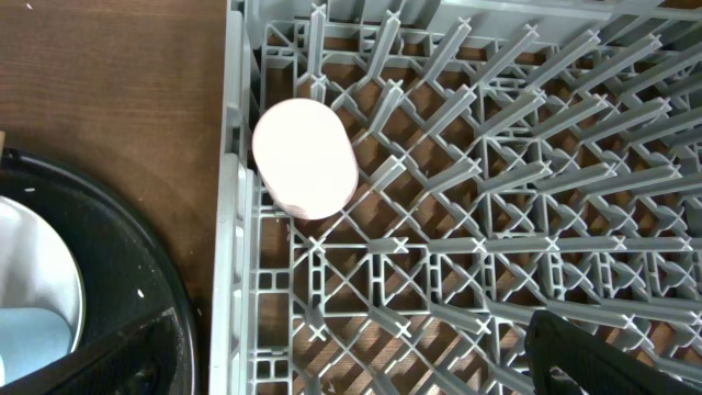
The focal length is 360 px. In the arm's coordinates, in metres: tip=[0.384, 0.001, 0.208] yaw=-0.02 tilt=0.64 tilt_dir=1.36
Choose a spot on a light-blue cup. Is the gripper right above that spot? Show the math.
Light-blue cup: at (35, 330)
Spot straight below the gripper: (313, 286)
Offset right in the image: about -0.188 m
Offset up in the image: about -0.030 m
Image right, in the arm's axes = (cos(yaw), sin(yaw)) = (cos(-0.02), sin(-0.02)) = (1.000, -0.020)
Image up, in the arm's axes = (-sin(yaw), cos(yaw)) = (0.020, 1.000)
Move = offset right * image right + offset up * image up = -0.188 * (1.000, -0.020) + (-0.030) * (0.020, 1.000) = (-0.189, -0.026) m
Goal = tip + move = (0.384, 0.001) + (-0.189, -0.026) = (0.195, -0.025) m
Distance to move = sqrt((-0.189)^2 + (-0.026)^2) = 0.191 m
Lined up (within 0.02 m)? 0.191 >= 0.02, so no
